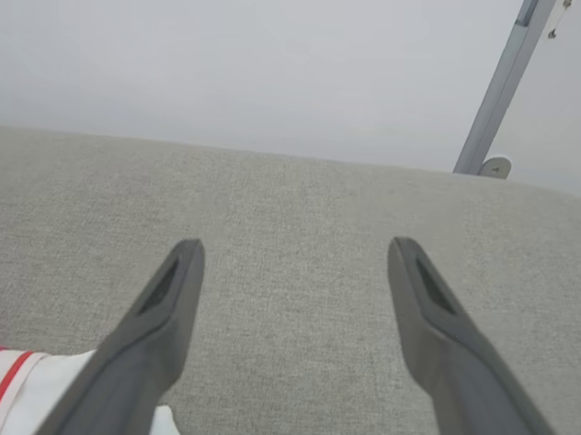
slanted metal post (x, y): column 534, row 8
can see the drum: No
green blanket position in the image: Not in view
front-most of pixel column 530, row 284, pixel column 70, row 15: Pixel column 530, row 284
